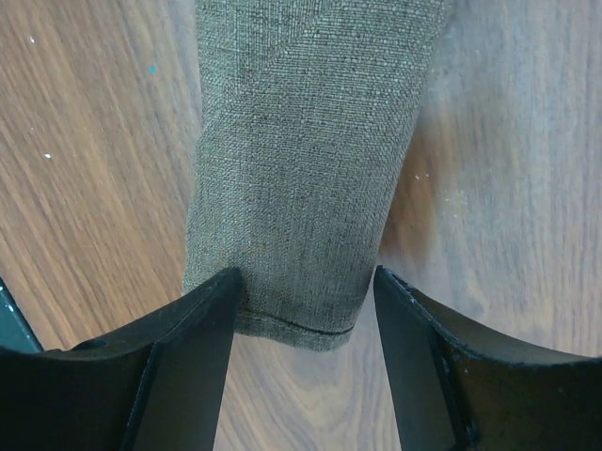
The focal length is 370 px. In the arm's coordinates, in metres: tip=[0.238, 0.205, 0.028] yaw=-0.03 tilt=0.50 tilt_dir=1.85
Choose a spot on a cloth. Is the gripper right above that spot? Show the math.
Cloth: at (312, 84)
Spot straight below the gripper: (305, 275)
Offset right in the picture ≈ 0.004 m
Offset up in the picture ≈ 0.072 m
Picture right, in the arm's axes = (cos(yaw), sin(yaw)) = (cos(-0.03), sin(-0.03)) = (1.000, -0.030)
Picture up, in the arm's axes = (-sin(yaw), cos(yaw)) = (0.030, 1.000)
Move = offset right × picture right + offset up × picture up = 0.004 × (1.000, -0.030) + 0.072 × (0.030, 1.000) = (0.006, 0.072) m
Goal = tip + move = (0.238, 0.205) + (0.006, 0.072) = (0.244, 0.277) m
Length of the move = √(0.006² + 0.072²) = 0.072 m
Lined up (within 0.02 m)? 0.072 ≥ 0.02, so no
